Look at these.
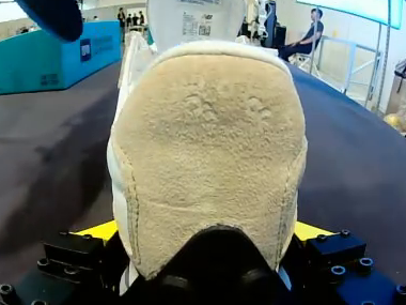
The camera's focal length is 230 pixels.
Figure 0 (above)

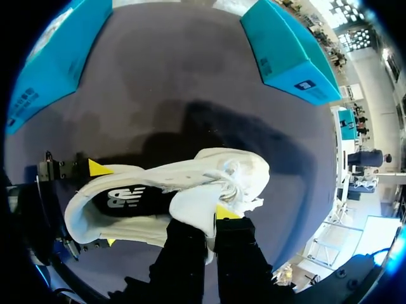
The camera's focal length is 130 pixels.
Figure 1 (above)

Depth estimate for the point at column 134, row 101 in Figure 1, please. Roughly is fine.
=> ~0.17 meters
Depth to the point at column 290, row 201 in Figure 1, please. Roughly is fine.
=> ~0.32 meters
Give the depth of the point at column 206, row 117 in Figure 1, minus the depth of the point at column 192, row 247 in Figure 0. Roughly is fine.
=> 0.16 meters
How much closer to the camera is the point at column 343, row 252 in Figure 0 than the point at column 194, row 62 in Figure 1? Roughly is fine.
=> 0.15 meters
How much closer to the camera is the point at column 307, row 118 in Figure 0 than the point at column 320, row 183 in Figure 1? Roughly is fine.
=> 0.10 meters
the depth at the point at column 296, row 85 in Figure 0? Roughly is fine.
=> ~0.49 meters
